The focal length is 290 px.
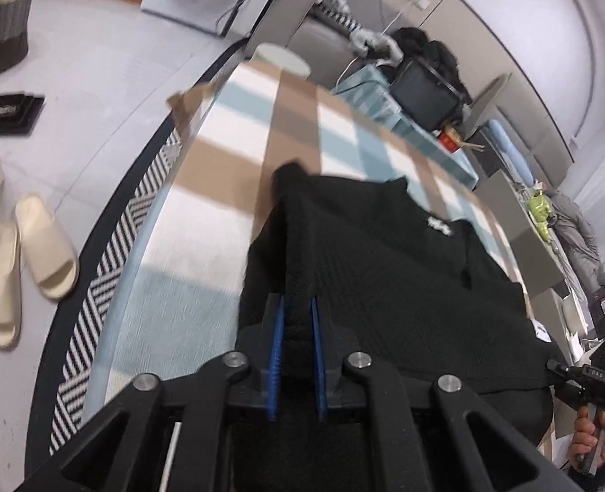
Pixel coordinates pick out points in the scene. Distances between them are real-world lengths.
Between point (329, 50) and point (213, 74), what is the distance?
2.411 ft

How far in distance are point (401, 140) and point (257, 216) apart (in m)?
0.440

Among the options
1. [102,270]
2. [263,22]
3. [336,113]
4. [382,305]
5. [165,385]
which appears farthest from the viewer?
[263,22]

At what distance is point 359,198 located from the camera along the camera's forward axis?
339 millimetres

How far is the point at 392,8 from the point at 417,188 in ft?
9.222

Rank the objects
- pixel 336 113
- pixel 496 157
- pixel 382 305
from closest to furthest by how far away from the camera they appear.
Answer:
1. pixel 382 305
2. pixel 336 113
3. pixel 496 157

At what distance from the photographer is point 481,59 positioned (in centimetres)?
236.3

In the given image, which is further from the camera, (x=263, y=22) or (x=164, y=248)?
(x=263, y=22)

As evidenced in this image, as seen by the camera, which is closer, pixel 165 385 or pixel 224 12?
pixel 165 385

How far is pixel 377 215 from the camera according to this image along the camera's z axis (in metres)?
0.347

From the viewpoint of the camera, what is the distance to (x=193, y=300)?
0.629ft

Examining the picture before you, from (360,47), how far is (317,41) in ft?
0.893

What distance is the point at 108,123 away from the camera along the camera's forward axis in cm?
85.8

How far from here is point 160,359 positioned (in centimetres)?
15.9

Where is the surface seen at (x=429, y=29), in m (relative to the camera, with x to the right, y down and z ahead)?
(1.365, -2.234, 2.209)

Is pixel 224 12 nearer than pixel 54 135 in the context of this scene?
No

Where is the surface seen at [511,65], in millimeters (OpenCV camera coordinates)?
(2551, -2094, 2313)

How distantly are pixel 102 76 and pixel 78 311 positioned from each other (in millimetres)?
1105

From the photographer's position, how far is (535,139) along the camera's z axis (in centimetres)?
283.9

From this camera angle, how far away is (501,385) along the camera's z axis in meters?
0.247

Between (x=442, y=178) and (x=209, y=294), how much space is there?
562 mm

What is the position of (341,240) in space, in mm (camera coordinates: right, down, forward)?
(32, -5, 239)

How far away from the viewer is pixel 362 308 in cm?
21.1
